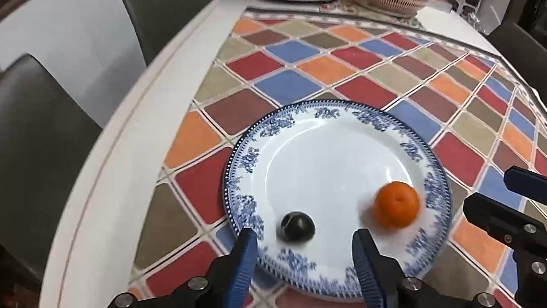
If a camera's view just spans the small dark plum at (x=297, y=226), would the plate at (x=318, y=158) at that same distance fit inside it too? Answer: no
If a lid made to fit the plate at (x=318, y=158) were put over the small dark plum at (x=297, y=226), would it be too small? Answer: no
